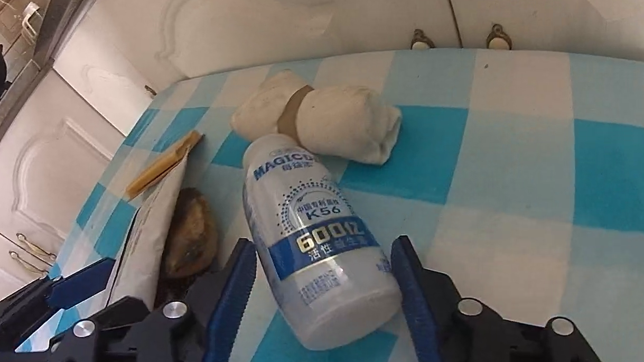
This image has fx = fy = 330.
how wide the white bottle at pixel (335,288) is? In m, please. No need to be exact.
roughly 0.04 m

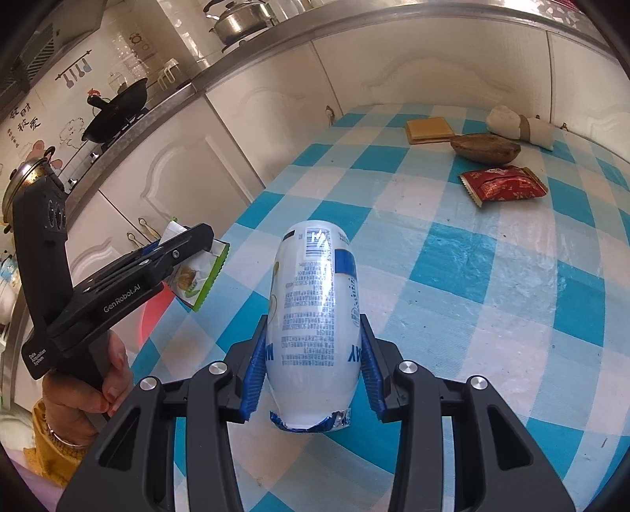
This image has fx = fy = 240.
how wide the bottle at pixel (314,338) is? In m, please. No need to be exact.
roughly 0.04 m

